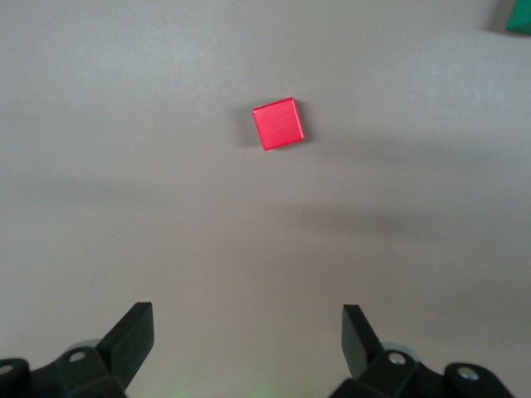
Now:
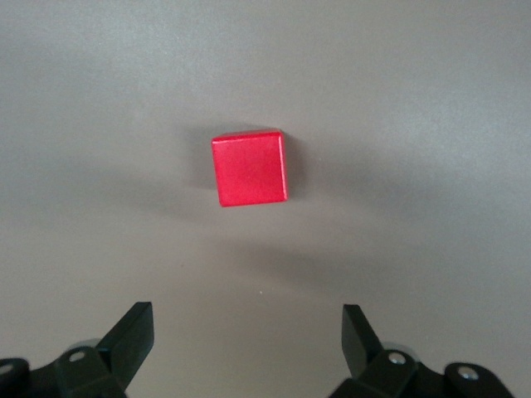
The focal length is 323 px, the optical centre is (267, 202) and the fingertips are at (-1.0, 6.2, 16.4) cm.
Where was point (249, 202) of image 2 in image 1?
[280, 144]
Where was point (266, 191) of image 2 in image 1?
[290, 135]
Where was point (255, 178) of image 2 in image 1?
[282, 128]
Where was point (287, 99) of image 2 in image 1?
[293, 77]
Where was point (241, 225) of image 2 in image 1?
[277, 166]
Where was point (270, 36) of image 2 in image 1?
[274, 39]
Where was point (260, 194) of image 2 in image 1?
[286, 138]
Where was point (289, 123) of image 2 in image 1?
[297, 92]
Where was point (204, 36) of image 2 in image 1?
[234, 48]
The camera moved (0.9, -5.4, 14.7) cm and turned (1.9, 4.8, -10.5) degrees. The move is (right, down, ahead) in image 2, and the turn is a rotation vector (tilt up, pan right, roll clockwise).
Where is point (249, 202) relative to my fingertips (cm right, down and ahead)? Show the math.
Same point in image 1: (280, 144)
Lens distortion: small
Corrected for the turn = (280, 144) rotated by (-1.9, -4.8, 10.5) degrees = (262, 156)
Shift in y = 156 - 202 = -46 px
Pixels from centre = 156 - 202 = -46 px
Depth = (focal length * move down - pixels from centre * move ahead) / shift = (323 * (-5.4) - (-46) * 14.7) / (-46) = (-1744.2 - (-676.2)) / (-46) = -1068 / (-46) = 23.2 cm
Right of the camera = (x - centre x) * depth / focal length = (249 - 267) * 23.2 / 323 = -1.3 cm
Down from the camera = (y - centre y) * depth / focal length = (202 - 202) * 23.2 / 323 = 0.0 cm
From the fingertips = (right, down, depth) - fingertips = (-1.3, 0.0, 23.2) - (-1.0, 6.2, 16.4) = (-0.3, -6.2, 6.8) cm
Is that point where the fingertips would close? no
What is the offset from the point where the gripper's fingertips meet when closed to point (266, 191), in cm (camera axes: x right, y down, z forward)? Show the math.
Same point in image 1: (290, 135)
Lens distortion: small
Corrected for the turn = (290, 135) rotated by (-1.9, -4.8, 10.5) degrees = (274, 149)
Shift in y = 149 - 191 = -42 px
Pixels from centre = 149 - 202 = -53 px
Depth = (focal length * move down - pixels from centre * move ahead) / shift = (323 * (-5.4) - (-53) * 14.7) / (-42) = (-1744.2 - (-779.1)) / (-42) = -965.1 / (-42) = 23.0 cm
Right of the camera = (x - centre x) * depth / focal length = (266 - 267) * 23.0 / 323 = -0.1 cm
Down from the camera = (y - centre y) * depth / focal length = (191 - 202) * 23.0 / 323 = -0.8 cm
From the fingertips = (right, down, depth) - fingertips = (-0.1, -0.8, 23.0) - (-1.0, 6.2, 16.4) = (0.9, -7.0, 6.6) cm
Is that point where the fingertips would close? no
